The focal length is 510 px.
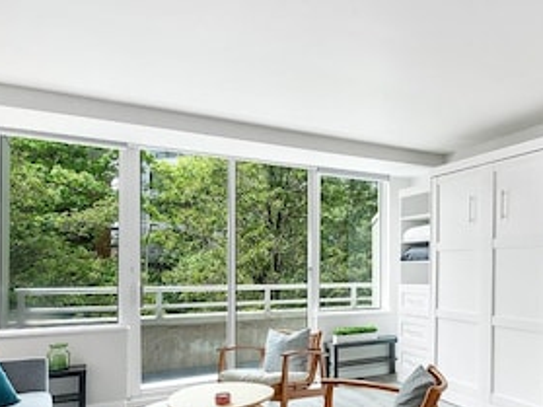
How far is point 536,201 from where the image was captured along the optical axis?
11.8 ft

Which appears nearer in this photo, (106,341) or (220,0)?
(220,0)

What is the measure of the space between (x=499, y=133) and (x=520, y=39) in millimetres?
2021

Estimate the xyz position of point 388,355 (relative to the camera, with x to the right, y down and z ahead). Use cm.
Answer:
(134, 175, 563)

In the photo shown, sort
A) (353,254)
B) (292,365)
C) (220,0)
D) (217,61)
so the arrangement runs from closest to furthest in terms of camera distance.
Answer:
1. (220,0)
2. (217,61)
3. (292,365)
4. (353,254)

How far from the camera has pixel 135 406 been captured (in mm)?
4861

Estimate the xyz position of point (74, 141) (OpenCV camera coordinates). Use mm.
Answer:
(-1577, -492, 5112)

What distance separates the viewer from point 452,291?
14.7 ft

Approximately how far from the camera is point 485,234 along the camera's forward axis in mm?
4075

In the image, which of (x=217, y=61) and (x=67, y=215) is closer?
(x=217, y=61)

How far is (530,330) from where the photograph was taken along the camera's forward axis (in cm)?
352

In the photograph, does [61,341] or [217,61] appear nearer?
[217,61]

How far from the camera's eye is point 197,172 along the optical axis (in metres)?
5.46

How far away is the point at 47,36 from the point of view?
10.9ft

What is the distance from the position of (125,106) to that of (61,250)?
4.59 ft

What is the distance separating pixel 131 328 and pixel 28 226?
3.80 ft

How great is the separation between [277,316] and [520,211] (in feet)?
9.32

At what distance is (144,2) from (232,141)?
2.04 meters

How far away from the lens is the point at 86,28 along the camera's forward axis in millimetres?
3184

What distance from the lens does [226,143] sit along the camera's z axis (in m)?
4.90

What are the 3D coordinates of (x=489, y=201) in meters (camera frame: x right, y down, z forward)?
(1.85, -0.03, 4.09)

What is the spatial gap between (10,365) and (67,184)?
168cm

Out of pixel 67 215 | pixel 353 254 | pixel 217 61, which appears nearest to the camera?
pixel 217 61
